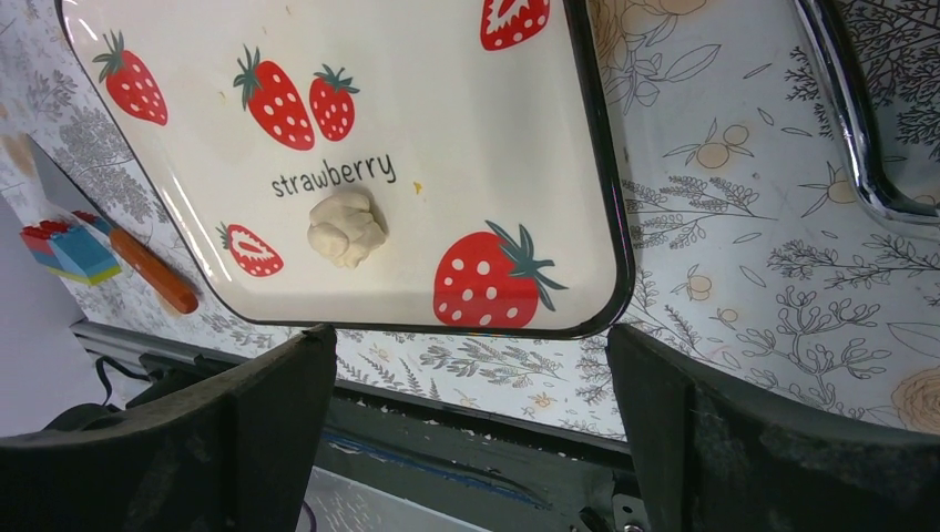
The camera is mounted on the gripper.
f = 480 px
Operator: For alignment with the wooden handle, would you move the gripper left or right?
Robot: I'm going with left.
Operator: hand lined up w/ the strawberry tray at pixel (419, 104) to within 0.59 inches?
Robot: no
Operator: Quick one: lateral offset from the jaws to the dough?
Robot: 2.9 inches left or so.
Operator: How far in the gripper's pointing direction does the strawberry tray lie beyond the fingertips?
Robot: Estimated 5.3 inches.
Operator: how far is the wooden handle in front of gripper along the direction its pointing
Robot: 7.8 inches forward.
